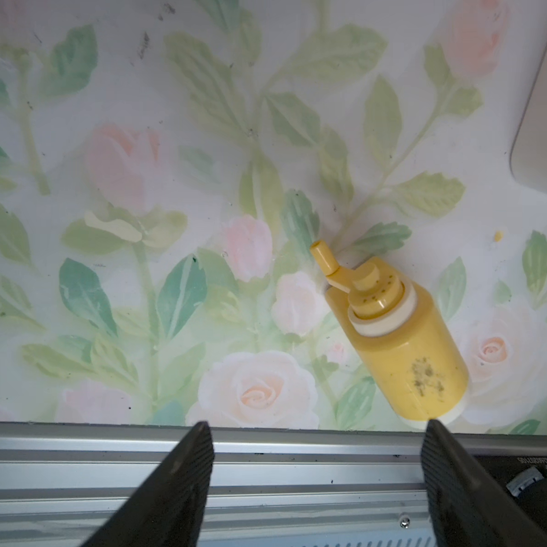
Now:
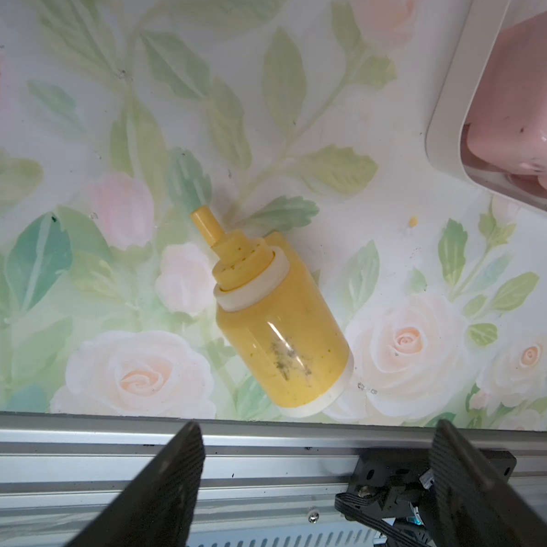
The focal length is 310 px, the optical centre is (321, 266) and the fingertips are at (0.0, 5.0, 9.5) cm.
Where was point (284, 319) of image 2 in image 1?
[423, 343]
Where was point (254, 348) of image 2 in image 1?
[395, 368]
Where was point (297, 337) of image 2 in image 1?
[433, 358]
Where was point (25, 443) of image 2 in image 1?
[161, 453]
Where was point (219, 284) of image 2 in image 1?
[356, 312]
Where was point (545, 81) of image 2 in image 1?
out of view
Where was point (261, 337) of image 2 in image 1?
[402, 359]
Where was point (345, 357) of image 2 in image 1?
[466, 374]
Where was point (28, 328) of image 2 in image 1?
[171, 353]
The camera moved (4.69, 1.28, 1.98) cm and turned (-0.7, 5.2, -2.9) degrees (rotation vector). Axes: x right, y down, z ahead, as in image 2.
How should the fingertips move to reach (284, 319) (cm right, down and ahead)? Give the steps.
In image 1: (423, 343)
Lens distortion: small
With the camera's turn undone = (423, 343) rotated by (0.7, -5.2, 2.9) degrees = (389, 341)
Parallax in x = 389 − 284 = 105 px
Pixels from centre = 389 − 321 = 68 px
Depth = (focal length × move right − pixels from centre × move ahead) / parallax = (310 × 4.69 − 68 × 1.98) / 105 = (1453.9 − 134.64) / 105 = 1319.26 / 105 = 12.6 cm
Right of the camera ≈ -1.5 cm
Down from the camera ≈ 2.0 cm
Offset = (right, down, depth) − fingertips = (-1.5, 2.0, 12.6) − (0.0, 5.0, 9.5) = (-1.5, -3.0, 3.1) cm
Would closing now pinch that exact spot? no
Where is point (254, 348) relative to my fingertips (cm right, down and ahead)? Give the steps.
In image 1: (395, 368)
Lens distortion: small
With the camera's turn undone = (395, 368) rotated by (0.7, -5.2, 2.9) degrees = (361, 365)
Parallax in x = 361 − 254 = 107 px
Pixels from centre = 361 − 321 = 40 px
Depth = (focal length × move right − pixels from centre × move ahead) / parallax = (310 × 4.69 − 40 × 1.98) / 107 = (1453.9 − 79.2) / 107 = 1374.7 / 107 = 12.8 cm
Right of the camera ≈ -2.7 cm
Down from the camera ≈ 3.2 cm
Offset = (right, down, depth) − fingertips = (-2.7, 3.2, 12.8) − (0.0, 5.0, 9.5) = (-2.7, -1.8, 3.3) cm
Would closing now pinch that exact spot? no
